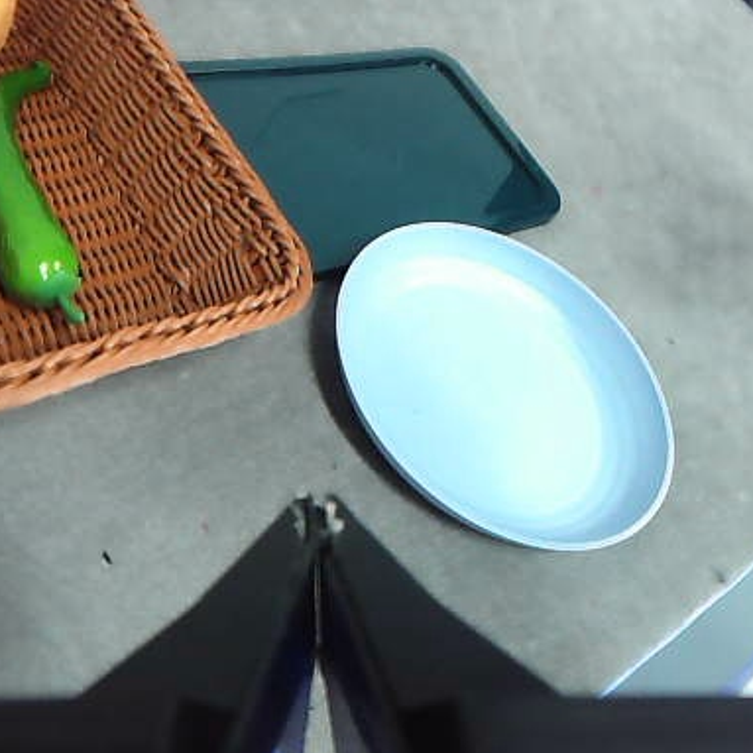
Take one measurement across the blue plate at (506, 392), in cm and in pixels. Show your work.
Physical size ~ 19.6 cm
Edges: (363, 249), (640, 526)
Size in pixels = sqrt((640 - 363)**2 + (526 - 249)**2) = 392 px
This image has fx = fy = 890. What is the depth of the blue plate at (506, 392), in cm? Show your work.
Depth = focal length * physical size / size in pixels = 890 * 19.6 / 392 = 44.5 cm
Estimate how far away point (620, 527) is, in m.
0.433
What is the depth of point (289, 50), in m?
0.594
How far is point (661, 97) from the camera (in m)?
0.774
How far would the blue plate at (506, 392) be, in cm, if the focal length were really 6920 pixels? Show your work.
Depth = focal length * physical size / size in pixels = 6920 * 19.6 / 392 = 346.0 cm
